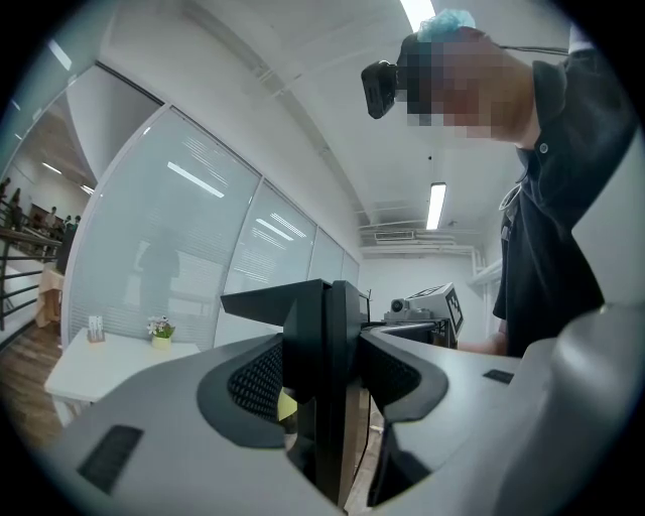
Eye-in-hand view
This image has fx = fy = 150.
Prompt: depth of the surface at (268, 179)
No need to be exact. Reply in plain English.
Response: Close to 5 feet.

Prompt: What distance is the surface at (243, 146) from the camera at? No need to be exact. Reply in plain English.
Response: It's about 4 feet away.

Prompt: Please report the distance between the lens and the surface at (397, 177). No need to be exact. Reply in plain English.
Response: It's roughly 7 feet from the lens.

Prompt: the surface at (392, 163) or the surface at (351, 230) nearer to camera
Reply in plain English.
Response: Pretty sure it's the surface at (392, 163).

Prompt: Let me know the depth of the surface at (244, 134). No need to be exact. Reply in plain English.
Response: About 4 feet from the camera.

Prompt: Find the distance between the surface at (218, 232) and the camera. No need to be exact. Reply in plain English.
Response: Close to 3 feet.

